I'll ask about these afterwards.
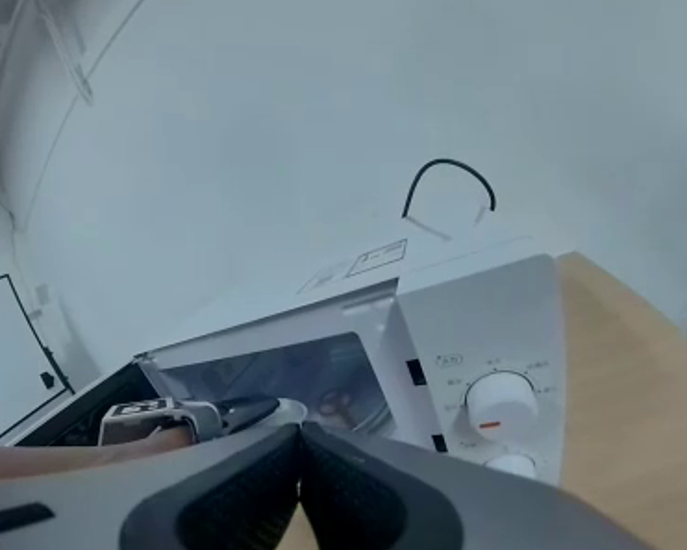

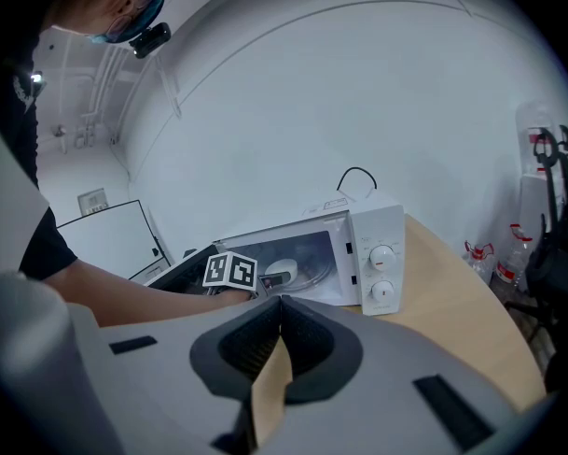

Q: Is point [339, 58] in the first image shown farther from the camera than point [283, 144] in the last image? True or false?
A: false
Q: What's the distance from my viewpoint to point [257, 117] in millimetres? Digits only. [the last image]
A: 674
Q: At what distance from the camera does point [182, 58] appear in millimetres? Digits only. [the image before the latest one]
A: 651
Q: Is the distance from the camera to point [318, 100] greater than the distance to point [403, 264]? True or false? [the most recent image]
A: true
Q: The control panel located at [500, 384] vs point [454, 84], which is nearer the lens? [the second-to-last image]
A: control panel located at [500, 384]
